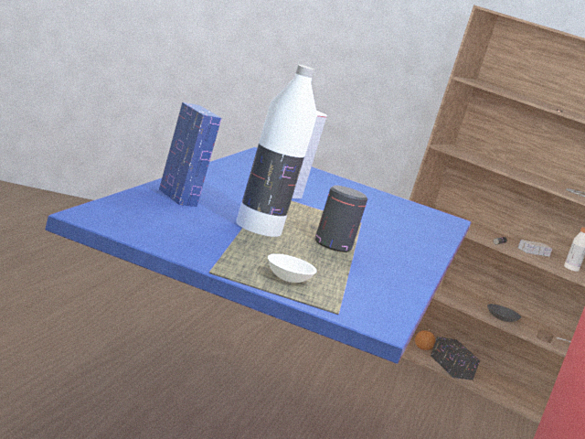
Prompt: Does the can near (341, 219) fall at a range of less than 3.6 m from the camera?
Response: Yes

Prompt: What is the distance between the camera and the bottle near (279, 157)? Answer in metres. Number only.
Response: 1.81

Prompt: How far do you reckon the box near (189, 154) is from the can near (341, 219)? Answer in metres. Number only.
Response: 0.31

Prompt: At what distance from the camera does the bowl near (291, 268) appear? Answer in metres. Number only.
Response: 1.67

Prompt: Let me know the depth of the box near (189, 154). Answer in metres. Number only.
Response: 1.87

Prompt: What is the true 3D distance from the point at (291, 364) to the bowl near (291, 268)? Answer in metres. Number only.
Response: 1.48

